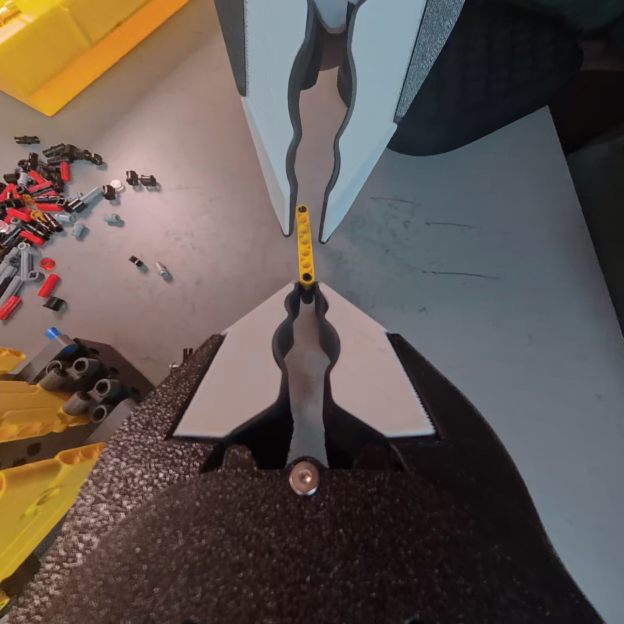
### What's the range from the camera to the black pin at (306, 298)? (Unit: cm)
14.5 cm.

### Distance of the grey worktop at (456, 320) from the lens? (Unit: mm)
160 mm.

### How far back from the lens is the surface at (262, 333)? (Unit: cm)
9.6 cm.

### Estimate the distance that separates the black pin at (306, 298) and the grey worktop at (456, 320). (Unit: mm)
93 mm.

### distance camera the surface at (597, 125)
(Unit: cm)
28.3 cm.

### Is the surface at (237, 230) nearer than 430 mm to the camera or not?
Yes.

